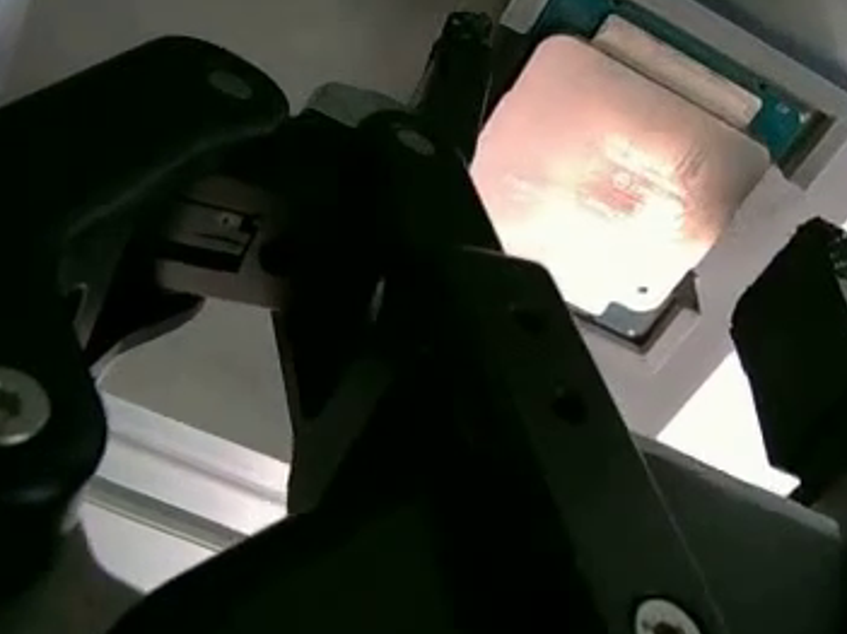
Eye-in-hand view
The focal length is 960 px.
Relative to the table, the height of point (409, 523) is 3.9 in.
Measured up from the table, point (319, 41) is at 0.0 in.
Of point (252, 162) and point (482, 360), point (252, 162) is lower.
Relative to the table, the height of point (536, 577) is 4.2 in.
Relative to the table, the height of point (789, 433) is 2.3 in.
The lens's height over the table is 5.9 in.
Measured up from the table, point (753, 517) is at 3.5 in.
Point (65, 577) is 4.3 in above the table.
